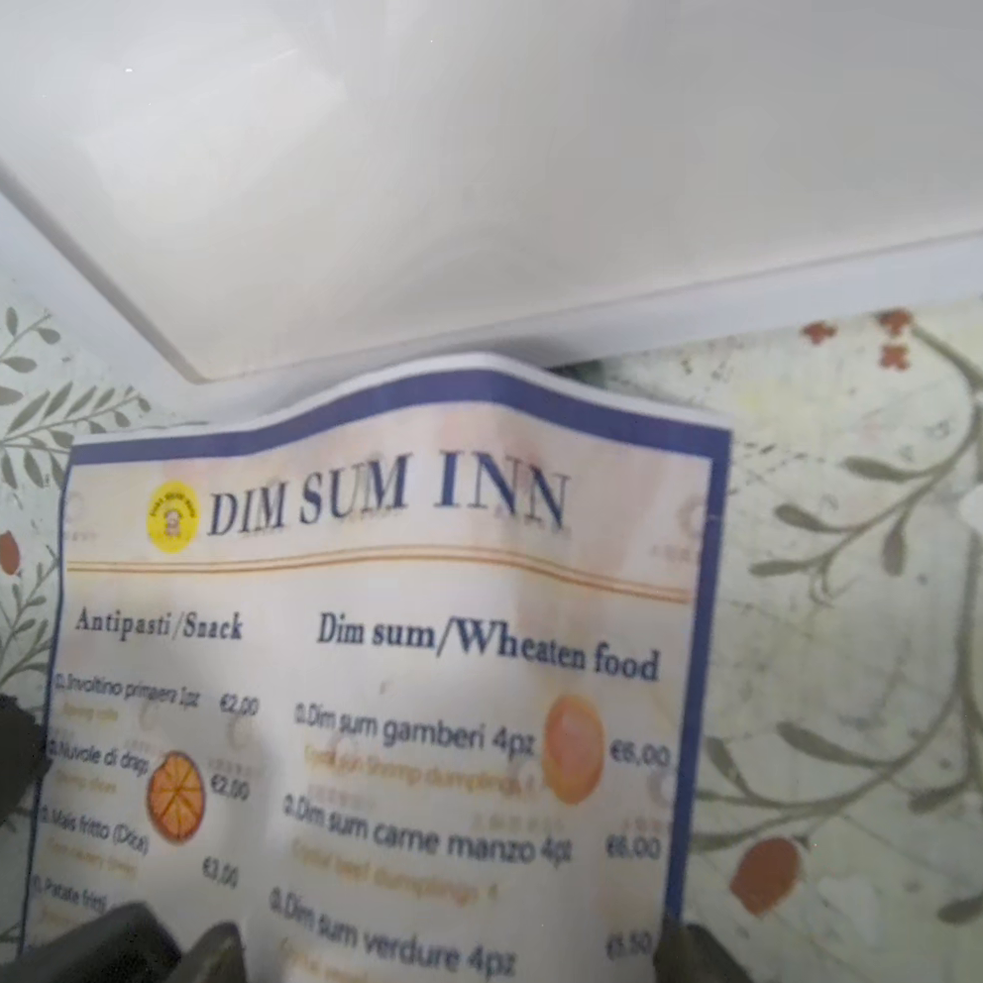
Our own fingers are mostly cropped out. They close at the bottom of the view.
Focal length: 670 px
For alignment with the racked menu seen at (385, 611), is a left correction of the hand required? Answer: Yes.
Along the gripper's forward direction, how far do the fingertips have left to the racked menu seen at (385, 611)? Answer: Approximately 2.1 cm.
